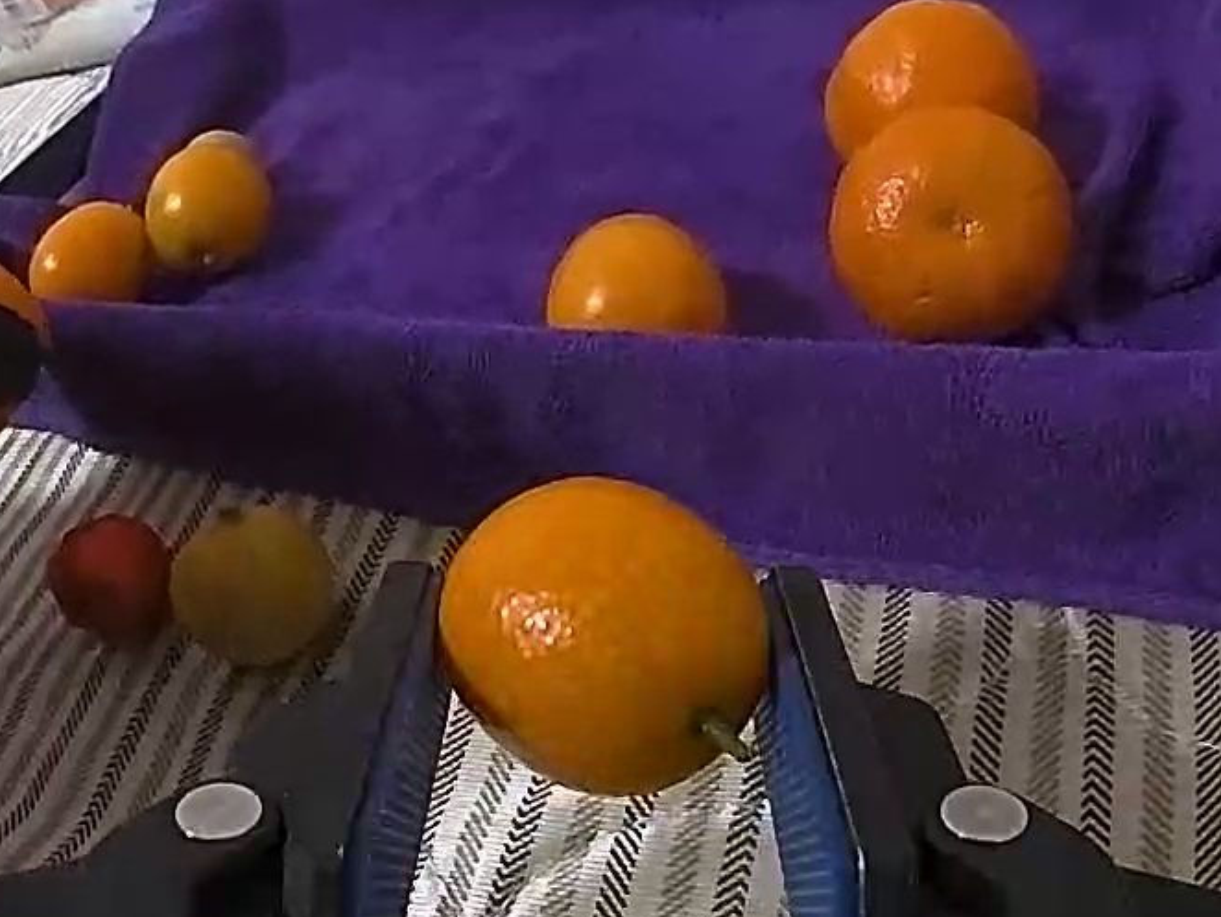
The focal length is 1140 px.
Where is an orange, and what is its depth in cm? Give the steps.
Location: (594, 622)
Edge pixels: (489, 518), (707, 736)
Size in the image = √((707 − 489)² + (736 − 518)²) = 308 px
Actual size ≈ 3.0 cm
Depth = focal length × actual size / size in the image = 1140 × 3.0 / 308 = 11.1 cm
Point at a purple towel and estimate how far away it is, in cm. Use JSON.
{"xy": [1209, 449], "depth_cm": 13.5}
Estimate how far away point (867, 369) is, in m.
0.155
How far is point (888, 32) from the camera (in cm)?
21.5
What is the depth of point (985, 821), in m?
0.076
